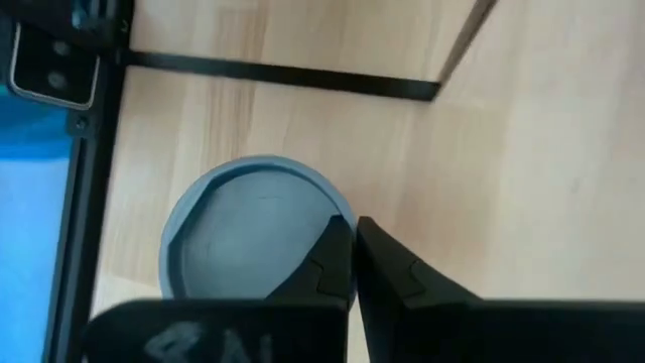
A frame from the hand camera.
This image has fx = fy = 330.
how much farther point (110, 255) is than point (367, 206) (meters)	0.034
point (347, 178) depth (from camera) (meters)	0.182
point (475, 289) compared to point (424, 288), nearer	point (424, 288)
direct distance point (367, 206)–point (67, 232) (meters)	0.199
